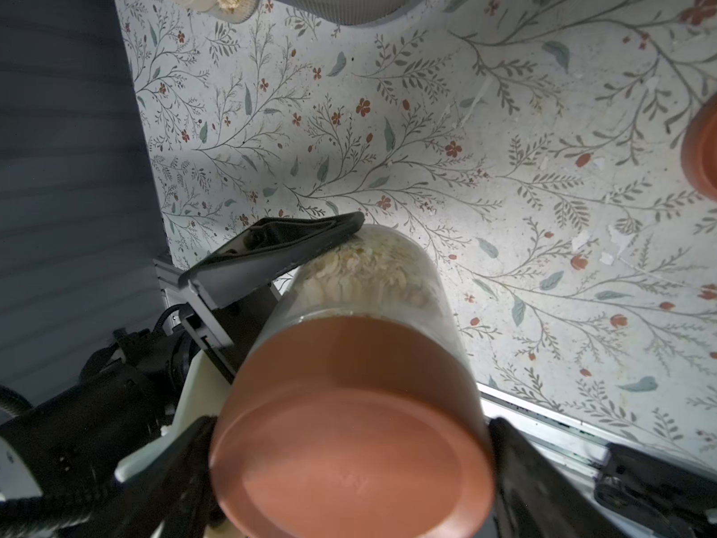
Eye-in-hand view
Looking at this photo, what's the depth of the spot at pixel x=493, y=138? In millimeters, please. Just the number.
268
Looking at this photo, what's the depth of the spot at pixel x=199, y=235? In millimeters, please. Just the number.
552
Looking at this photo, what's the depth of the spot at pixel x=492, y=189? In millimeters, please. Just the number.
281
